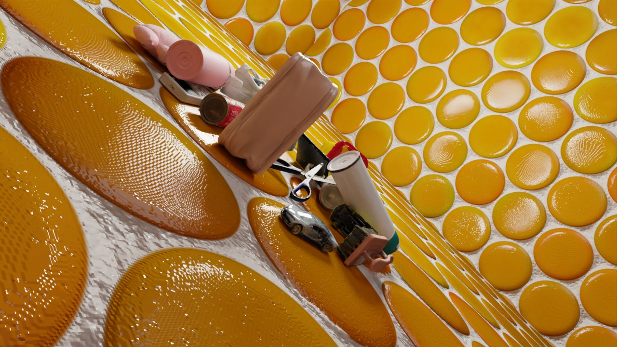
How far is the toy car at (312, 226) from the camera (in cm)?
64.8
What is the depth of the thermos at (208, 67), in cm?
81.2
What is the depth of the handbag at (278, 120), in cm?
76.4
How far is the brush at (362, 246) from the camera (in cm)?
74.0
